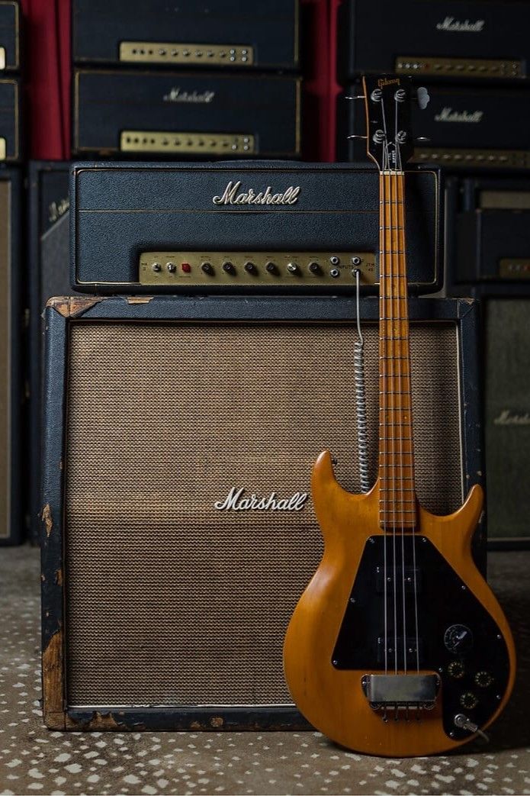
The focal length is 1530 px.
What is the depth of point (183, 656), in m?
2.690
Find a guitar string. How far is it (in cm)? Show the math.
Position in the image: (387, 320)
Edge pixels: (383, 106), (396, 671)
Apparent size = sqrt((396 - 383)^2 + (671 - 106)^2) = 565 px
True size: about 97.6 cm
Distance = focal length * true size / apparent size = 1530 * 97.6 / 565 = 264.3 cm
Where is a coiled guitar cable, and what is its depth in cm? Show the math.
Position in the image: (360, 391)
Edge pixels: (357, 269), (364, 491)
Apparent size = sqrt((364 - 357)^2 + (491 - 269)^2) = 222 px
True size: about 38.9 cm
Distance = focal length * true size / apparent size = 1530 * 38.9 / 222 = 268.1 cm
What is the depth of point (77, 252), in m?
2.741
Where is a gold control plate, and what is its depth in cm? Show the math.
Position in the image: (255, 270)
Edge pixels: (141, 270), (375, 267)
Apparent size = sqrt((375 - 141)^2 + (270 - 267)^2) = 234 px
True size: about 42.2 cm
Distance = focal length * true size / apparent size = 1530 * 42.2 / 234 = 275.9 cm
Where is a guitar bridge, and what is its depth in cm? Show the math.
Position in the image: (401, 691)
Edge pixels: (363, 690), (438, 691)
Apparent size = sqrt((438 - 363)^2 + (691 - 690)^2) = 75 px
True size: about 12.5 cm
Distance = focal length * true size / apparent size = 1530 * 12.5 / 75 = 255.0 cm
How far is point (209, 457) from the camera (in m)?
2.700
